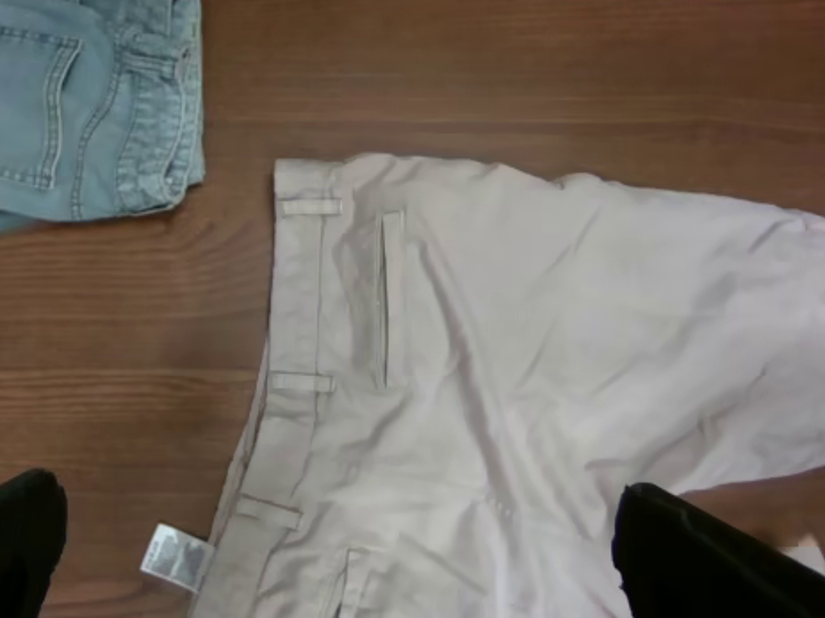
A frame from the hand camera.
From the gripper's perspective, how far above or below its aim is the tag at (177, 556)?

To bring the jaws onto the tag at (177, 556) vertically in the wrist view, the gripper should travel 0.304 meters down.

In which direction and by how much should the end effector translate sideways to align with the tag at (177, 556)?

In the left-right direction, the tag at (177, 556) is displaced from the claw by 0.130 meters left.

What's the lateral misalignment of the cloth at (553, 341) relative to the jaws?

The TCP must translate sideways to align with the cloth at (553, 341), by 0.179 meters right.

What is the forward (approach-axis) distance from the jaw tips to the cloth at (553, 341)?

The remaining forward travel before the fingers are even with the cloth at (553, 341) is 0.360 meters.

